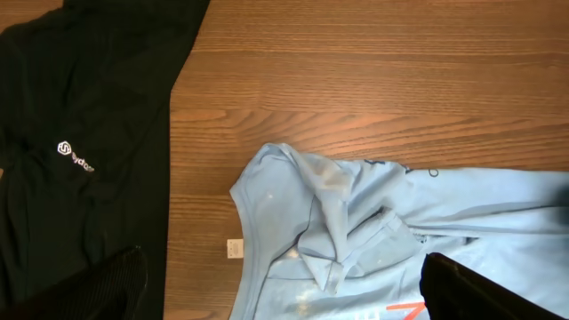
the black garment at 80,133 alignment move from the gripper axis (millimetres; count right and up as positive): -284, -69
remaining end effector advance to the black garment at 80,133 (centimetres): 30.0
